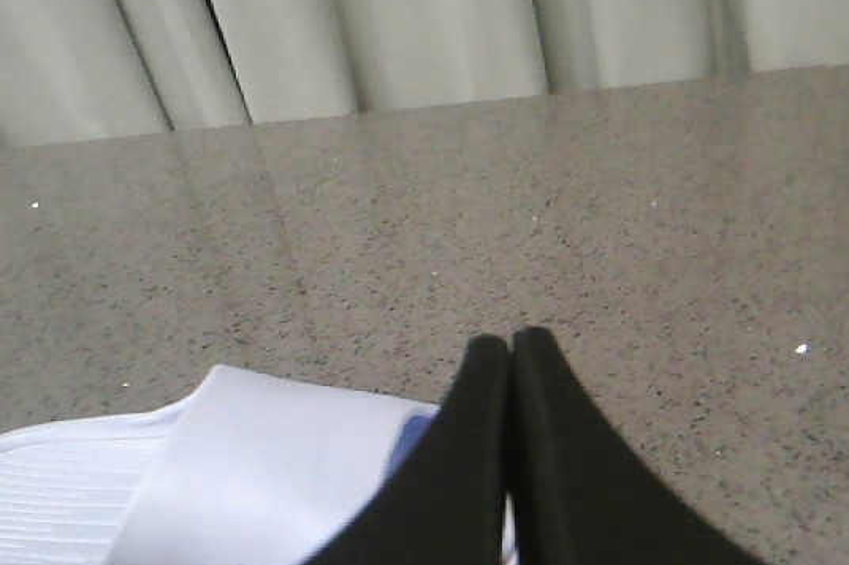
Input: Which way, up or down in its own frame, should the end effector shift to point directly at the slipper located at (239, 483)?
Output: down
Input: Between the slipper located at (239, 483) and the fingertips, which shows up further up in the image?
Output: the fingertips
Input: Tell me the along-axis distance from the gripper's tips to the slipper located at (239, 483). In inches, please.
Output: 4.2
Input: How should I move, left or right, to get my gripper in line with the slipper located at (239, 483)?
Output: left
